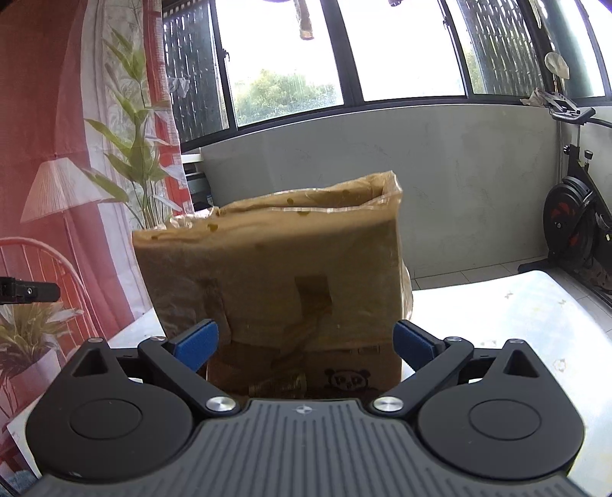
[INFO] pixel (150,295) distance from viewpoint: 31 cm
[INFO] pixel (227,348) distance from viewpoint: 28 cm
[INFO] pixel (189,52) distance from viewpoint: 147 cm
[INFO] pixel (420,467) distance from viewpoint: 4 cm
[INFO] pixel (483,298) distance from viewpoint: 42 cm
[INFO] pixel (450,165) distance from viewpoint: 136 cm
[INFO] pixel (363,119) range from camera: 135 cm
